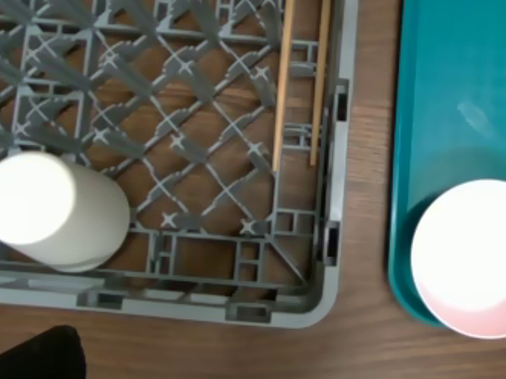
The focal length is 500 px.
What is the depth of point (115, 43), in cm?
42.2
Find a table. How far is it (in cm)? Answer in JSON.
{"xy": [369, 361], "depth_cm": 41.4}
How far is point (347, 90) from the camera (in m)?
0.33
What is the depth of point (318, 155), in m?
0.42
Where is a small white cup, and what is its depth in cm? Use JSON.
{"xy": [48, 208], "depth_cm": 28.8}
